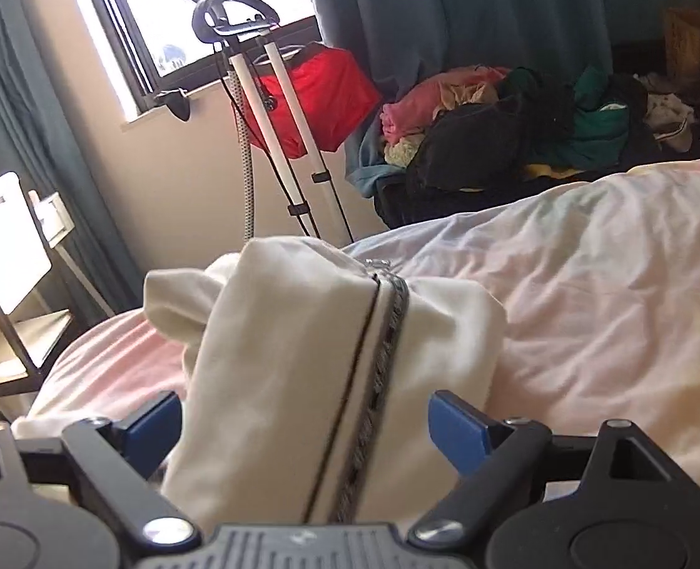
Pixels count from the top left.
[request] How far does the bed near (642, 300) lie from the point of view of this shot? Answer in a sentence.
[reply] It's about 38.1 cm away.
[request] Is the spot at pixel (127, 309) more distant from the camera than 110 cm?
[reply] Yep
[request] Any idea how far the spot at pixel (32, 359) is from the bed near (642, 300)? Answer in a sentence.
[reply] It's about 148.9 cm.
